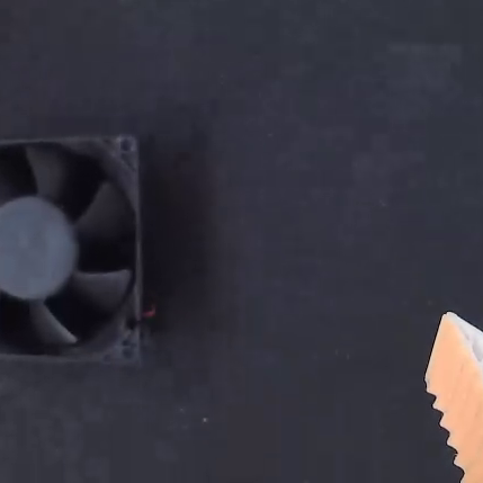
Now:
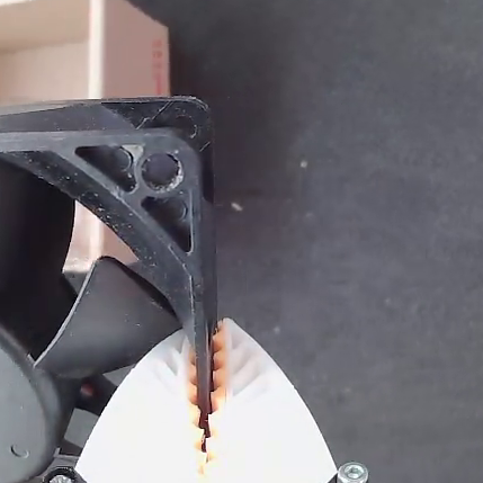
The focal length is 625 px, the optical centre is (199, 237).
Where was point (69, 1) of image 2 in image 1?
out of view
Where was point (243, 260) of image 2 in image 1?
out of view
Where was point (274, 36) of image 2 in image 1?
out of view
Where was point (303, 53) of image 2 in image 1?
out of view
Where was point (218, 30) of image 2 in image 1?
out of view
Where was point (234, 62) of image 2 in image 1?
out of view
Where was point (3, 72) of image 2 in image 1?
out of view
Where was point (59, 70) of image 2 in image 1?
out of view
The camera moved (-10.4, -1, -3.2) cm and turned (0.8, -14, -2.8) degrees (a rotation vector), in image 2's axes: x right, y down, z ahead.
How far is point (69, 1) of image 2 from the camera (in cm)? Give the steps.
In image 1: out of view, so can't triangulate
Depth ≈ 26.9 cm
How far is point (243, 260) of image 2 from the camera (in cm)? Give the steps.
In image 1: out of view, so can't triangulate
Depth ≈ 33.7 cm
